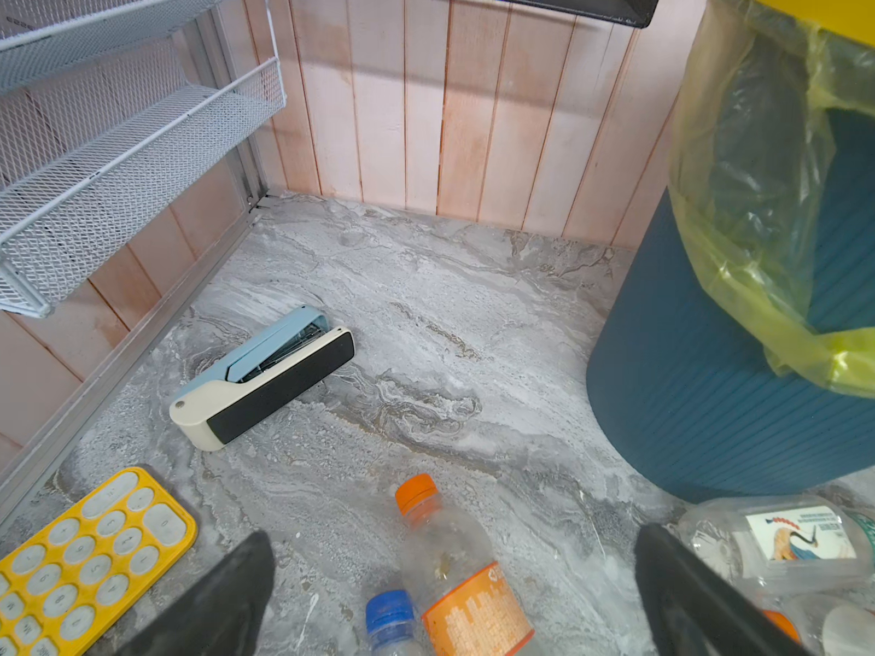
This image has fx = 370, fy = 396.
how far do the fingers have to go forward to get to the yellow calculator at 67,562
Approximately 9.7 cm.
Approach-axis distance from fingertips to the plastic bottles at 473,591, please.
About 7.0 cm.
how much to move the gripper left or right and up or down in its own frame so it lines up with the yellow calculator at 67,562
You'd move 25.5 cm left and 14.5 cm down.
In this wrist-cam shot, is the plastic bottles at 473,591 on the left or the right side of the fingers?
Right, that's it.
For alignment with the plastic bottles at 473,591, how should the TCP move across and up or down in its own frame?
You'd move 1.3 cm right and 13.4 cm down.
